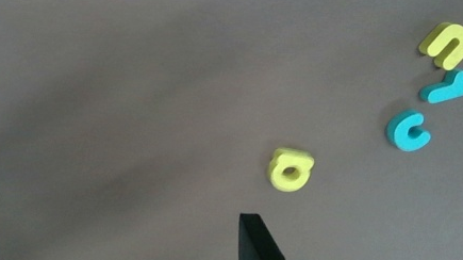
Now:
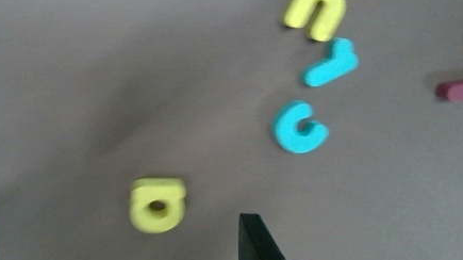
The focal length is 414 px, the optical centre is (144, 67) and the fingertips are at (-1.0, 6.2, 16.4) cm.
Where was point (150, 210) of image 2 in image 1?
[284, 173]
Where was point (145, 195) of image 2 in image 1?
[284, 161]
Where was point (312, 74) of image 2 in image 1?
[431, 93]
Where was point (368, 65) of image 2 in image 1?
out of view
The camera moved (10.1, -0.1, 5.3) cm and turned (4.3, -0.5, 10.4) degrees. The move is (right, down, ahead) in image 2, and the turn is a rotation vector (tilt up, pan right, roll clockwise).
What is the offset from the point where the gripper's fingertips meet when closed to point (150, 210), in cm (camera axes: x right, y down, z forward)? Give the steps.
Match in image 1: (284, 173)
Lens distortion: small
Corrected for the turn = (284, 173) rotated by (-4.3, 0.5, -10.4) degrees = (311, 179)
Shift in x = 311 - 150 = 161 px
Pixels from centre = 311 - 144 = 167 px
Depth = (focal length * move right - pixels from centre * move ahead) / shift = (414 * 10.1 - 167 * 5.3) / 161 = (4181.4 - 885.1) / 161 = 3296.3 / 161 = 20.5 cm
Right of the camera = (x - centre x) * depth / focal length = (150 - 144) * 20.5 / 414 = 0.3 cm
Down from the camera = (y - centre y) * depth / focal length = (210 - 67) * 20.5 / 414 = 7.1 cm
From the fingertips = (right, down, depth) - fingertips = (0.3, 7.1, 20.5) - (-1.0, 6.2, 16.4) = (1.3, 0.9, 4.1) cm
Would closing now pinch that exact spot? no
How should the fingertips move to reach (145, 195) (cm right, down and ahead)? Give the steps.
Match in image 1: (284, 161)
Lens distortion: small
Corrected for the turn = (284, 161) rotated by (-4.3, 0.5, -10.4) degrees = (308, 166)
Shift in x = 308 - 145 = 163 px
Pixels from centre = 308 - 144 = 164 px
Depth = (focal length * move right - pixels from centre * move ahead) / shift = (414 * 10.1 - 164 * 5.3) / 163 = (4181.4 - 869.2) / 163 = 3312.2 / 163 = 20.3 cm
Right of the camera = (x - centre x) * depth / focal length = (145 - 144) * 20.3 / 414 = 0.0 cm
Down from the camera = (y - centre y) * depth / focal length = (195 - 67) * 20.3 / 414 = 6.3 cm
From the fingertips = (right, down, depth) - fingertips = (0.0, 6.3, 20.3) - (-1.0, 6.2, 16.4) = (1.0, 0.1, 3.9) cm
Would closing now pinch that exact spot? no
